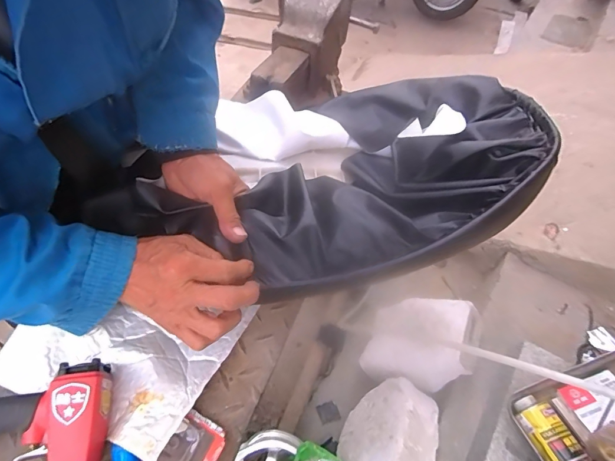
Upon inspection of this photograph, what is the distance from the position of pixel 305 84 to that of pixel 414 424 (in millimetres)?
682

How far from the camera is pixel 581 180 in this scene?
1178 millimetres

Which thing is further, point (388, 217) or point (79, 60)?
point (388, 217)

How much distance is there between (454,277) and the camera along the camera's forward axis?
1.202m

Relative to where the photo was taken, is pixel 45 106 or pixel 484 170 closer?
pixel 45 106

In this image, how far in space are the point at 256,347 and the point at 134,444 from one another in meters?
0.158

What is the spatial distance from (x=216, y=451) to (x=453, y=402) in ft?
2.254

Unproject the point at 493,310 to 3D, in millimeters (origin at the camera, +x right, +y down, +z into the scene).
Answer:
(473, 204, 1023)

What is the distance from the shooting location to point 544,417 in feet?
2.272

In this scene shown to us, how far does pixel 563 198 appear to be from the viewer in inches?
45.05

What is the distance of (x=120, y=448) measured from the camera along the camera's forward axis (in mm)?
355

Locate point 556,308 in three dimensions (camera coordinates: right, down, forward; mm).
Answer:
(625, 196, 1025)

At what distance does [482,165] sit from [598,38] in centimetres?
201.7

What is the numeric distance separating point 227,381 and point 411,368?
1.983 feet

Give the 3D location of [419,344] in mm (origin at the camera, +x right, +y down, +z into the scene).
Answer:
(262, 270, 933)

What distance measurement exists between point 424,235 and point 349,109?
0.232m

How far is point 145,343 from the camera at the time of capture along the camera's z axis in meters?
0.422

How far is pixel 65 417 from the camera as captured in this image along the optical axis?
1.107 feet

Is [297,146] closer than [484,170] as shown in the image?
No

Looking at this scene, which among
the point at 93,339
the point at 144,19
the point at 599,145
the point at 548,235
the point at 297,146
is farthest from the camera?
the point at 599,145

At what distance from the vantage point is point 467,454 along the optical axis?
792mm

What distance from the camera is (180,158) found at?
16.14 inches

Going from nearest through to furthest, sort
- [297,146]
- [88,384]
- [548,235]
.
1. [88,384]
2. [297,146]
3. [548,235]
